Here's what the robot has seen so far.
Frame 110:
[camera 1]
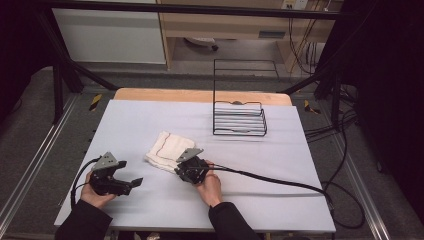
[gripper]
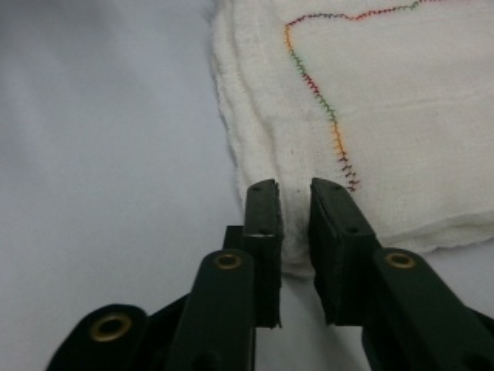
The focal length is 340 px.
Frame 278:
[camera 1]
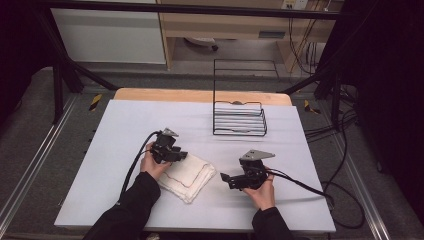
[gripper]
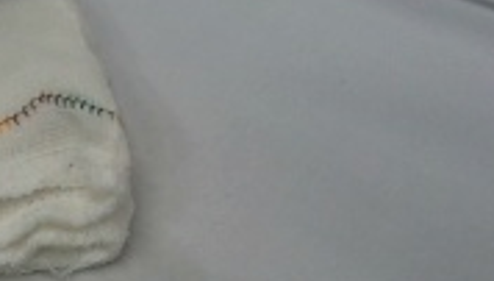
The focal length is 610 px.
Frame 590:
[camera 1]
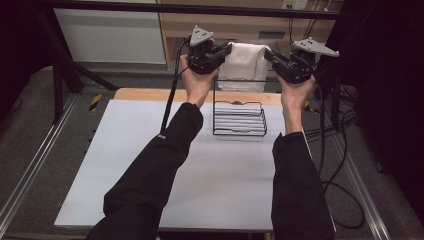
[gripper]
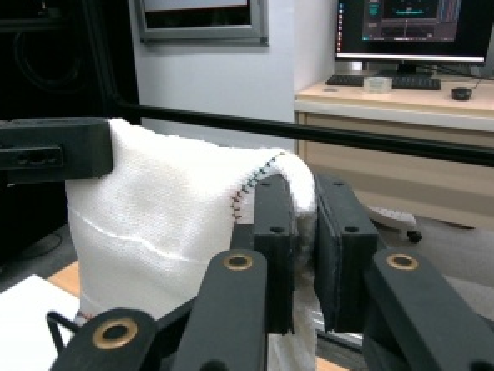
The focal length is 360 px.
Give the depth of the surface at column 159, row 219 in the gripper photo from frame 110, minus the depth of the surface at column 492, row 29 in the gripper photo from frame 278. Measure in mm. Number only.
-74
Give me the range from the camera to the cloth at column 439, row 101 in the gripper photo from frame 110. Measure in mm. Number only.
121
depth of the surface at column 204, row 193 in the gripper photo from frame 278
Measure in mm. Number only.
164
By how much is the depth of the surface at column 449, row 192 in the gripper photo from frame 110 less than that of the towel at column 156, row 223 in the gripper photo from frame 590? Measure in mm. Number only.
50
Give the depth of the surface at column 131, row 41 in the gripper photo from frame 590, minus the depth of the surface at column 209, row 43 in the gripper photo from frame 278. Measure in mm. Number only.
1253
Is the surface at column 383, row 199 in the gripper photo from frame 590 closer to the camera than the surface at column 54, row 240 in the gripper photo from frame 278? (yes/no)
No.
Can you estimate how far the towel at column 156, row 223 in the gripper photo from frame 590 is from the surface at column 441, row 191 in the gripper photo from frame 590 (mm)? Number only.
1290
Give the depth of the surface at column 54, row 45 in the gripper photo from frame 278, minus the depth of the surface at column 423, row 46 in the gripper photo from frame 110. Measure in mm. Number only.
49
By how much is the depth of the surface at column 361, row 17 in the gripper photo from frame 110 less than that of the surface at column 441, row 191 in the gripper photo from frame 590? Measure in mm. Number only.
1073
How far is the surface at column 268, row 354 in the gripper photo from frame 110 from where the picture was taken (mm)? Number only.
99
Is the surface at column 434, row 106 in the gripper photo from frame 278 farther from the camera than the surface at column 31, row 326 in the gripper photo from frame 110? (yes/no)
Yes.
